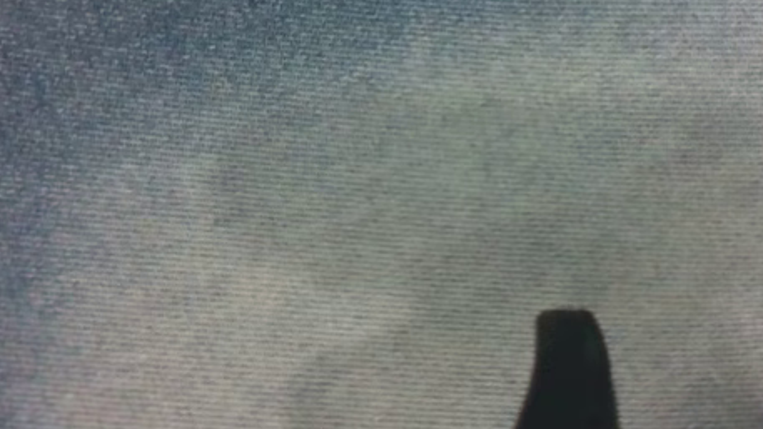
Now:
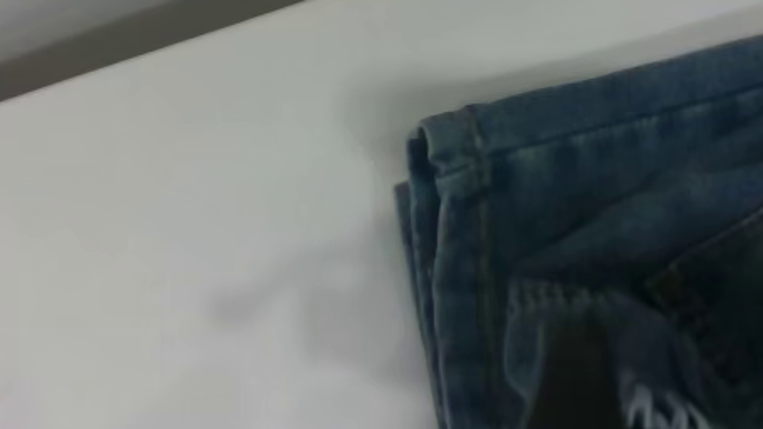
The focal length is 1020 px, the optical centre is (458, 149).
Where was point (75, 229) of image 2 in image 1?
out of view
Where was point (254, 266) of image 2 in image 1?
out of view
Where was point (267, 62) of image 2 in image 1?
out of view
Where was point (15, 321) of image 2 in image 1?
out of view
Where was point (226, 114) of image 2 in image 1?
out of view
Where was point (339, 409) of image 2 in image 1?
out of view
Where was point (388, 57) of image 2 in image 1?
out of view
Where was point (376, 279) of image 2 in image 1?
out of view
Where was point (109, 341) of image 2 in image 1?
out of view
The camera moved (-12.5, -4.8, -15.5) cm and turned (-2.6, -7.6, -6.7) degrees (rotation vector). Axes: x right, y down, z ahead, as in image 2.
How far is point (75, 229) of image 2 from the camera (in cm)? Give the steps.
Same point in image 1: out of view, so can't triangulate
Depth by eye ≈ 32.7 cm
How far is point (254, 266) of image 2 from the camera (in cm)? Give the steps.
Same point in image 1: out of view, so can't triangulate
Depth by eye ≈ 32.2 cm
